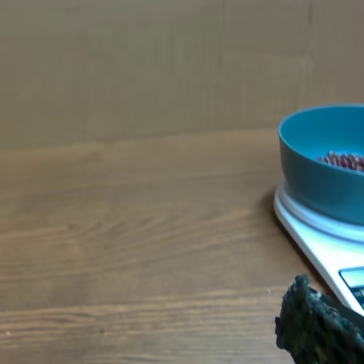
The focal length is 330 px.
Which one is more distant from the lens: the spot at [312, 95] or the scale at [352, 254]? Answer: The spot at [312, 95].
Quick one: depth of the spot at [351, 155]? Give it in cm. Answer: 40.7 centimeters.
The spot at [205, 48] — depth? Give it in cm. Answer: 55.5 centimeters.
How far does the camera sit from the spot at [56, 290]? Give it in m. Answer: 0.294 meters.
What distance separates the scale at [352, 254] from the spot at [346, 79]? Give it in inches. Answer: 16.7 inches.
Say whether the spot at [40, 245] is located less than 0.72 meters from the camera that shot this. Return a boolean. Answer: True
